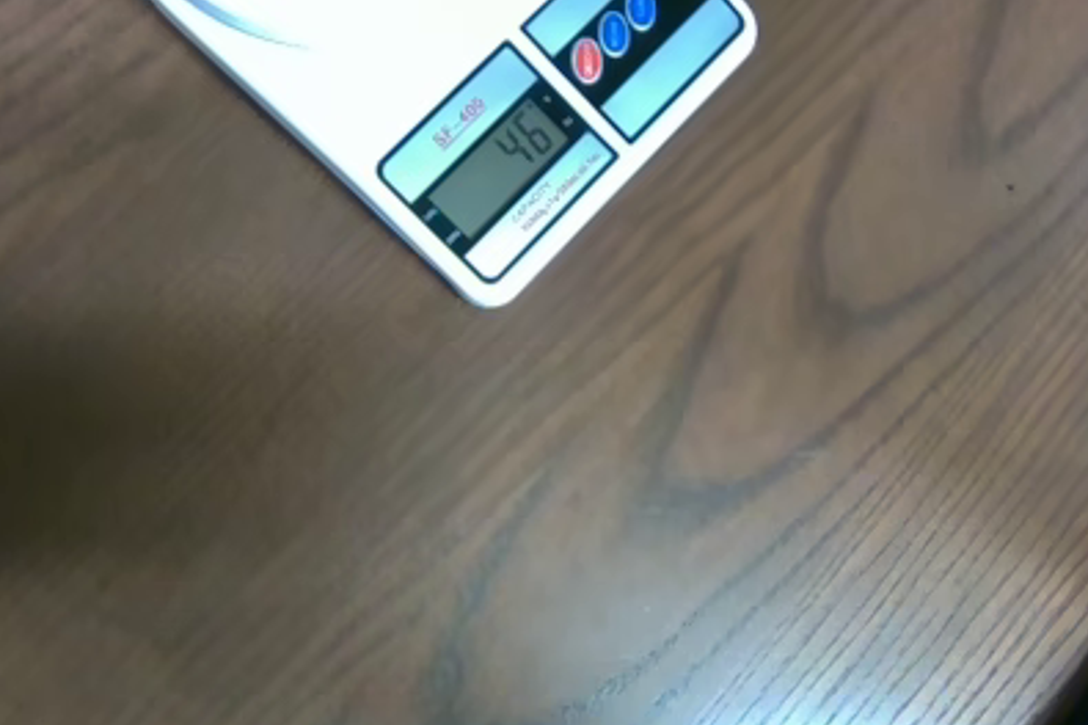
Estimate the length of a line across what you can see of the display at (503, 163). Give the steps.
Actual size: about 5.0 cm
Edges: (449, 218), (548, 119)
Apparent size = sqrt((548 - 449)^2 + (218 - 119)^2) = 140 px
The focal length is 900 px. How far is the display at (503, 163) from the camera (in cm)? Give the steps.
Depth = focal length * actual size / apparent size = 900 * 5.0 / 140 = 32.1 cm
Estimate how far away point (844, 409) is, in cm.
33.2
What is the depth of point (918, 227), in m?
0.34
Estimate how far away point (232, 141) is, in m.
0.31
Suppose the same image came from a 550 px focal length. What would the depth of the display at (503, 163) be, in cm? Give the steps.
Depth = focal length * actual size / apparent size = 550 * 5.0 / 140 = 19.6 cm
